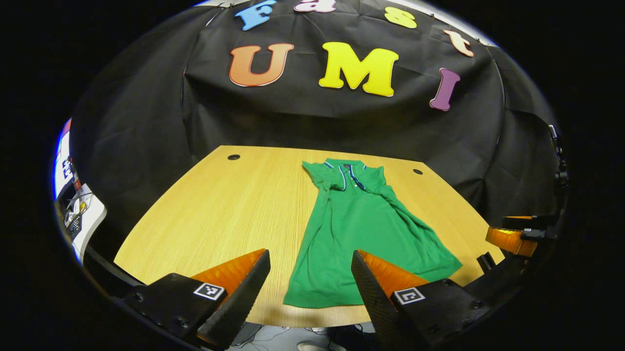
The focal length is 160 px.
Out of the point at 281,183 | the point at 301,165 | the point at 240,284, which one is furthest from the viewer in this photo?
the point at 301,165

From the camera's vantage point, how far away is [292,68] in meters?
0.491

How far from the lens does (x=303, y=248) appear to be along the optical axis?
265 mm

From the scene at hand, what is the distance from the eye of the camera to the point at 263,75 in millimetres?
504

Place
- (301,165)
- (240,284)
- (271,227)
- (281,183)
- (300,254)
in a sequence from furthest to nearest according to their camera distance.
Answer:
1. (301,165)
2. (281,183)
3. (271,227)
4. (300,254)
5. (240,284)

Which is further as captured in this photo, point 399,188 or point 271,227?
point 399,188

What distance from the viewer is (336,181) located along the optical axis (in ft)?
1.554

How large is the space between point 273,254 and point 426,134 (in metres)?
0.857

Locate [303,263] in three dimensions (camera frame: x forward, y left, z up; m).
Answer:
(0.240, 0.015, -0.174)

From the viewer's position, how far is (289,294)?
7.20 inches

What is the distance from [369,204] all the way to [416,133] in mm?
549

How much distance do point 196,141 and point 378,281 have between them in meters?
0.946

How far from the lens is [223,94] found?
54.0cm

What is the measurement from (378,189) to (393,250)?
0.226 m

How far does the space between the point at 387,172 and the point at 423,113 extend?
0.405 metres

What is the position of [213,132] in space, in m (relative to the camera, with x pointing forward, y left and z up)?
(0.652, 0.499, 0.262)

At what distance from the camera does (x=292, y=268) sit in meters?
0.230

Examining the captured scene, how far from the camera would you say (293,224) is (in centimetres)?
32.5

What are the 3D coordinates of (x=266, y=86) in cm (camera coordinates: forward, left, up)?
(52.8, 18.8, 43.8)

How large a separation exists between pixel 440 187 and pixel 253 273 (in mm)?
706

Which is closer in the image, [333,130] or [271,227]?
[271,227]

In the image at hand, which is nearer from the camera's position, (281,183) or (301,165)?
(281,183)

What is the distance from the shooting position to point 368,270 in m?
0.090
